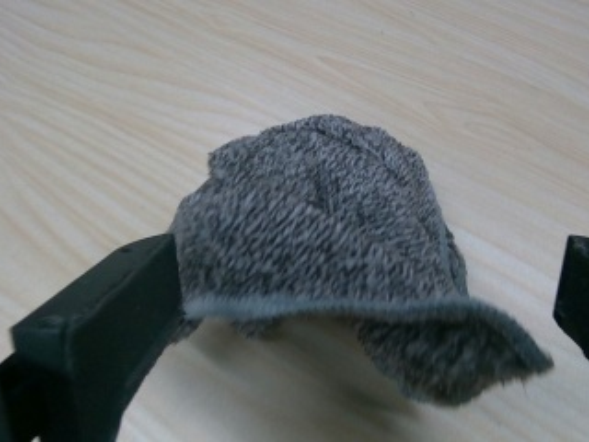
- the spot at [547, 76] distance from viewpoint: 23.0 centimetres
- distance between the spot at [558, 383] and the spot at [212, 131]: 20.3 centimetres
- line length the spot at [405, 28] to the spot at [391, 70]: 4.3 centimetres
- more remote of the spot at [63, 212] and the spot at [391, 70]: the spot at [391, 70]
